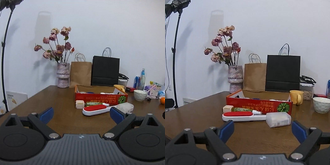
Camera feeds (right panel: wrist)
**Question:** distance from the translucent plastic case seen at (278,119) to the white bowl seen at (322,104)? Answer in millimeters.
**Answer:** Best guess: 277 mm.

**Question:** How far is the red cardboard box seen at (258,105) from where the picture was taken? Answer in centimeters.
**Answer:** Around 53.9 cm.

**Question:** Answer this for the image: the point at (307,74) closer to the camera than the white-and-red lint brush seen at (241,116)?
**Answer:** no

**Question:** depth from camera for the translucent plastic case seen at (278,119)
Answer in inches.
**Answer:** It's 15.7 in away.

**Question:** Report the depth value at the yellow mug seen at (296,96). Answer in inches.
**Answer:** It's roughly 26.3 in from the lens.

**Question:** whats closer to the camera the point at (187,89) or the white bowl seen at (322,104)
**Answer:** The closer one is the white bowl seen at (322,104).

